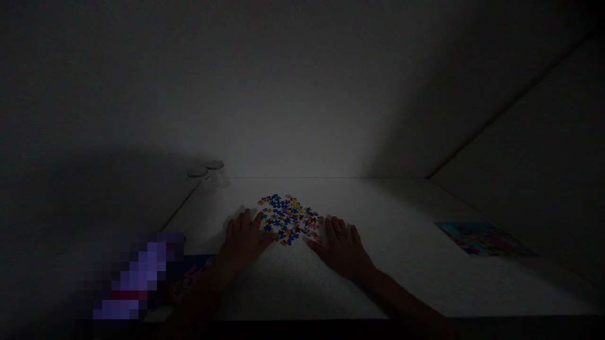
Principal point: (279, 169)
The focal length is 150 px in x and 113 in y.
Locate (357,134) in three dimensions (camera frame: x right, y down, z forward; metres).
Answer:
(0.310, -0.184, 0.584)

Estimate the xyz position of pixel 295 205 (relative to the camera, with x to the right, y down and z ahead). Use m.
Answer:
(0.051, 0.151, 0.462)

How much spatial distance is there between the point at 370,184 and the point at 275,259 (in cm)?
52.0

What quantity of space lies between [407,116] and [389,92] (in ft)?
0.419

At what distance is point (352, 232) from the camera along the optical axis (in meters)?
0.378

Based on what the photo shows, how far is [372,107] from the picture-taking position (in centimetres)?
53.8

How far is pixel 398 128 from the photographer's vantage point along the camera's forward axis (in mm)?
541

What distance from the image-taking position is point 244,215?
1.312 feet

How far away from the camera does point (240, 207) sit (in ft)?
1.471

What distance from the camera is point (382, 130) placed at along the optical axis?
55.6cm

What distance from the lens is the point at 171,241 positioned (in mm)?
362

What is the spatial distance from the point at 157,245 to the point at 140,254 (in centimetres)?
2.9

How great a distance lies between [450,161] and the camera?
1.706 ft

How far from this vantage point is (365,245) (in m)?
0.627

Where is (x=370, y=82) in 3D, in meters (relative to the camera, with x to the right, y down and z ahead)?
(0.316, -0.402, 0.512)
